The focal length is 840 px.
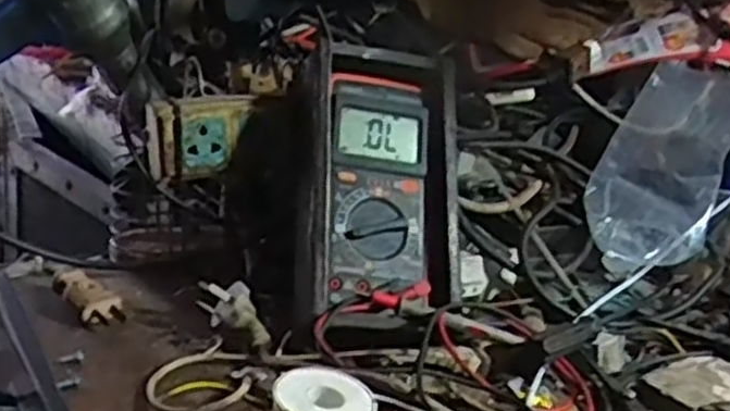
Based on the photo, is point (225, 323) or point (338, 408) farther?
point (225, 323)

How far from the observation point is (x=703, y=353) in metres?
0.564

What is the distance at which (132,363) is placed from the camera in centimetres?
51.5

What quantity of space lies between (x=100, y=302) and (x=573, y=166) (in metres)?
0.408

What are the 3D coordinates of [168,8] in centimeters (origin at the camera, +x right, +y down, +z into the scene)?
(-20.1, -20.2, 86.0)

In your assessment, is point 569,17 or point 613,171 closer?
point 613,171

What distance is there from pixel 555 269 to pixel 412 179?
0.460 feet

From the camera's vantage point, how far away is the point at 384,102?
600mm

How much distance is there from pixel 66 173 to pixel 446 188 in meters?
0.628

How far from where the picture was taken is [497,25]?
33.83 inches

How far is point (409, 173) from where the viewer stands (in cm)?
59.6

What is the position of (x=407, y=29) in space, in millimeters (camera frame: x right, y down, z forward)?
(42, -175, 837)

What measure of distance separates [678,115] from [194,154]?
448 mm

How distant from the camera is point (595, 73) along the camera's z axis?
32.43 inches

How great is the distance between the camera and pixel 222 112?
1.957 ft

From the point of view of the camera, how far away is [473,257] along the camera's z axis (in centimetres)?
64.0

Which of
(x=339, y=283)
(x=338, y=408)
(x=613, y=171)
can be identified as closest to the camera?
(x=338, y=408)

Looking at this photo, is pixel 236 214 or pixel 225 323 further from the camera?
pixel 236 214

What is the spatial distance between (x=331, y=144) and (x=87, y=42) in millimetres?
178

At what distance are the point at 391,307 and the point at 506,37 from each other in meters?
0.409

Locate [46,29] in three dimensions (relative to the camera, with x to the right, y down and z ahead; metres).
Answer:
(-0.209, -0.115, 0.554)

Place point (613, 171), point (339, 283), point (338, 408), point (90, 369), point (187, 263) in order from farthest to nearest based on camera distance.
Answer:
point (613, 171)
point (187, 263)
point (339, 283)
point (90, 369)
point (338, 408)

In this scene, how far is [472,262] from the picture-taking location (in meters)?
0.643
